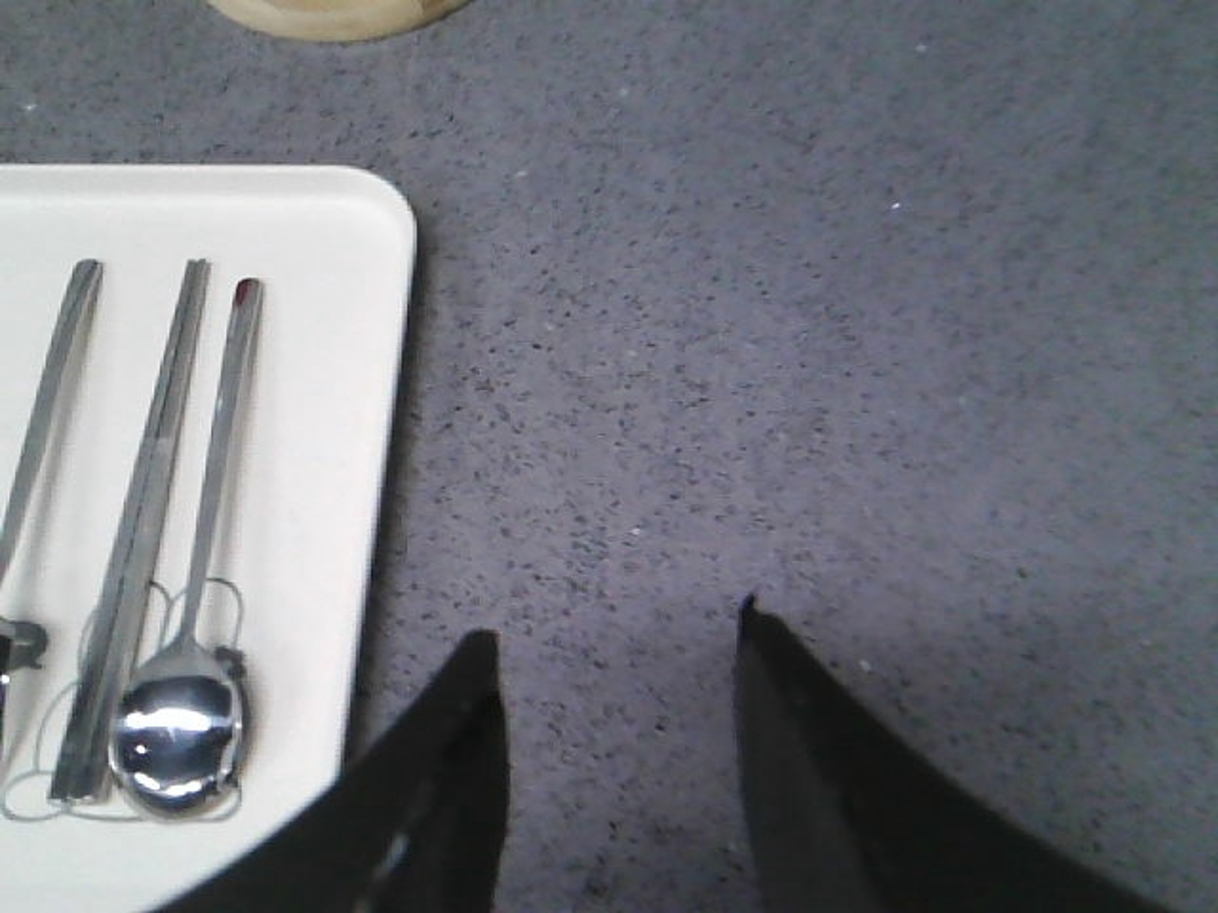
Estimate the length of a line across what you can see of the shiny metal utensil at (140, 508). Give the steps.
Physical span ≈ 18.6 cm
Endpoints: (73, 803), (197, 261)
Span in the image = sqrt((197 - 73)^2 + (803 - 261)^2) = 556 px
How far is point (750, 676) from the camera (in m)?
0.102
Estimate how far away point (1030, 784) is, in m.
0.265
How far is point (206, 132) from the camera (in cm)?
38.0
